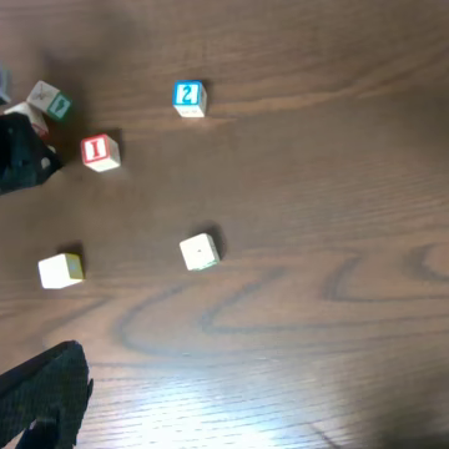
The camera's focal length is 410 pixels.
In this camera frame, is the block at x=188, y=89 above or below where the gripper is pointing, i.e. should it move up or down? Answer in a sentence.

Nudge it up.

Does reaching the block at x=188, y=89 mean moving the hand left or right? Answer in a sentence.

Pretty sure it's left.

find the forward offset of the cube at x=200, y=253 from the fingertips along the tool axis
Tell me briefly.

Approx. 29.9 cm.

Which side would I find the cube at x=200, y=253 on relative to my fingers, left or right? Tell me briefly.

From what I can see, left.

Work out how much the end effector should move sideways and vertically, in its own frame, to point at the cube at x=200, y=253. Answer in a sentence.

Move 8.3 cm to the left and 13.4 cm down.

